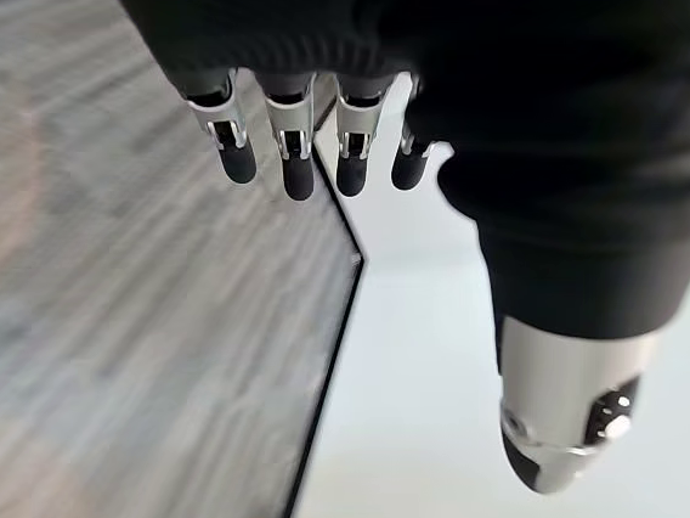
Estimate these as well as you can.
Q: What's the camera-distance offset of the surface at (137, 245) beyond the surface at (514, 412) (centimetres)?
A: 66.0
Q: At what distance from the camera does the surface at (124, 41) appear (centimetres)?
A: 79.4
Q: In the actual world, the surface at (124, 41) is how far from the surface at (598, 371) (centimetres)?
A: 98.4
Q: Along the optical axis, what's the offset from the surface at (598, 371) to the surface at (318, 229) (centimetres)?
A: 135.0
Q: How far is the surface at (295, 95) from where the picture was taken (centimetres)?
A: 15.6
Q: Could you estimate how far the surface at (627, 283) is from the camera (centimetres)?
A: 7.2
